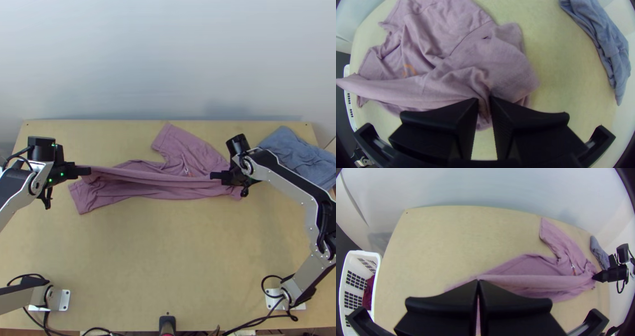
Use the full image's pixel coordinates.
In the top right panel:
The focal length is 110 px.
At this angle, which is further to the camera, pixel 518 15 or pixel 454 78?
pixel 518 15

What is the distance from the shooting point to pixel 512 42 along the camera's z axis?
131 millimetres

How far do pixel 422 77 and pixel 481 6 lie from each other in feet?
0.457

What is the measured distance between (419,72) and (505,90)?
124 millimetres

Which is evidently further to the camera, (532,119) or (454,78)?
(454,78)

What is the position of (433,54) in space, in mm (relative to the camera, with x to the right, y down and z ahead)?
(-75, -25, 139)

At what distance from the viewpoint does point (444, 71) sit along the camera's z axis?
128mm

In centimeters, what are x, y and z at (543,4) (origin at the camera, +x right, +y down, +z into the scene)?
(10.3, -12.0, 14.3)

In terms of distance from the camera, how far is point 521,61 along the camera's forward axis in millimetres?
115

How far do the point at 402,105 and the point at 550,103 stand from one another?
23.9 cm

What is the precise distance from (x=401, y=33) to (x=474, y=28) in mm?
139

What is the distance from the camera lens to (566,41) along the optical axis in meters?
0.136

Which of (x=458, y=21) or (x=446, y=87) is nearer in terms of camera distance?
(x=446, y=87)

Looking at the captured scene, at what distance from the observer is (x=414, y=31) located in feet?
0.458

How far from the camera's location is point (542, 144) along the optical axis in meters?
0.030

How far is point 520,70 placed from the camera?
0.374 ft

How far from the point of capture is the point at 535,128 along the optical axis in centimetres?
3.7

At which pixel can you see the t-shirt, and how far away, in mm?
[438, 90], 123 mm
